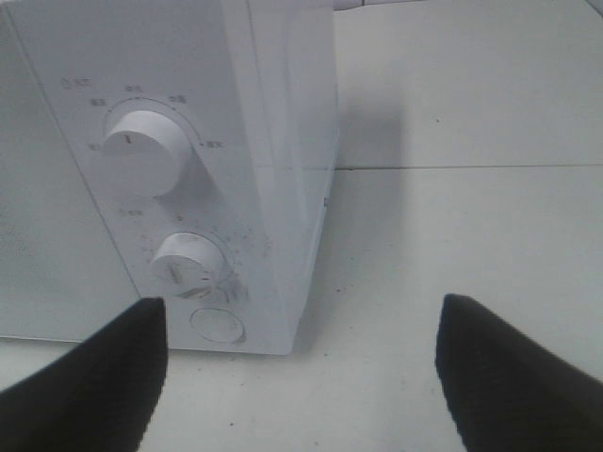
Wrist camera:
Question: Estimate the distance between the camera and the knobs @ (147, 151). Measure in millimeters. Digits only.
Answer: 209

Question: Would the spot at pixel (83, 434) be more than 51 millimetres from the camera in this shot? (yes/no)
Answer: Yes.

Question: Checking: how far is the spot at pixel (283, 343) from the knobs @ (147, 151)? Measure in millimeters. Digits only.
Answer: 164

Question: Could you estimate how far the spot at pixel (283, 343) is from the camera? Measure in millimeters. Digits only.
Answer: 312

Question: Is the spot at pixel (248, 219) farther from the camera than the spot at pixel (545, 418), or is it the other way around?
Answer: spot at pixel (248, 219)

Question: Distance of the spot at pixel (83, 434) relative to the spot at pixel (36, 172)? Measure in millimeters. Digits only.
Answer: 211

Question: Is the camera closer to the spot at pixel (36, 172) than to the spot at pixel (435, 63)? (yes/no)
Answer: Yes.

